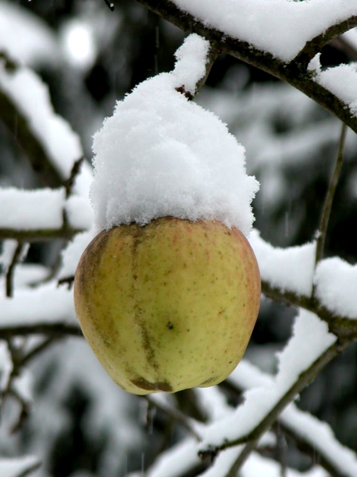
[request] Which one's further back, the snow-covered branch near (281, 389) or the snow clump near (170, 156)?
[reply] The snow-covered branch
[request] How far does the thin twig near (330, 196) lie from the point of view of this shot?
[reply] ~473 millimetres
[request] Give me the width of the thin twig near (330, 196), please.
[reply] ~4 millimetres
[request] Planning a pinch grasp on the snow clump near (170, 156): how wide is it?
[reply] ~62 millimetres
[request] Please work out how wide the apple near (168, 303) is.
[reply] ~73 millimetres
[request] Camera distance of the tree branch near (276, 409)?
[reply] ~460 millimetres
